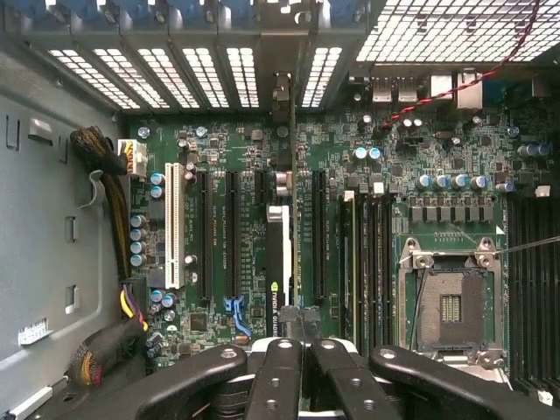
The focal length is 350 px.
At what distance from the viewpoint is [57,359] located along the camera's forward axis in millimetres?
175

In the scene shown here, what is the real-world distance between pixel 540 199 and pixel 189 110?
26.0cm

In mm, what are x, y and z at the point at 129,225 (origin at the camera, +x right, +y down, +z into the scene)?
(-106, 8, 244)

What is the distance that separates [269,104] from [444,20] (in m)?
0.11

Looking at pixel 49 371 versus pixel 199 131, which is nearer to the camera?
pixel 49 371

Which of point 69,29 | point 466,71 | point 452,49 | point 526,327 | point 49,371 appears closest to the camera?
point 69,29

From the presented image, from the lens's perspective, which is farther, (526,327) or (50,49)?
(526,327)

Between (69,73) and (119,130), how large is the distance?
0.238ft

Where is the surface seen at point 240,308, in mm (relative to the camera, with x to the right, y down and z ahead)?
(-27, 66, 241)

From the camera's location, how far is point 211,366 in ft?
0.31

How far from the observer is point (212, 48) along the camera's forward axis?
15.5cm

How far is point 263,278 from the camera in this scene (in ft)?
0.81

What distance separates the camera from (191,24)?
0.14 m

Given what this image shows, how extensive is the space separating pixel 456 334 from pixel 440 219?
0.277 ft

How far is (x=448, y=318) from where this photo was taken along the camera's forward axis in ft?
0.81

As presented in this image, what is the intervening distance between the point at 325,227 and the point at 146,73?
14.5cm

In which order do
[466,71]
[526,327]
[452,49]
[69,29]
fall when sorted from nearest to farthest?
[69,29], [452,49], [466,71], [526,327]

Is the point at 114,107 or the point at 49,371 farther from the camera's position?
the point at 114,107

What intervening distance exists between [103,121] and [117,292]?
117mm

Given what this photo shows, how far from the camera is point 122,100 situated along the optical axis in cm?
21.9

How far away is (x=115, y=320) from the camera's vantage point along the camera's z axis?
0.23m

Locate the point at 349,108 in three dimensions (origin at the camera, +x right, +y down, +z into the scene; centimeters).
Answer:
(5.1, -7.8, 25.1)

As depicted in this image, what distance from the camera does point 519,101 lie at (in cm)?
24.4
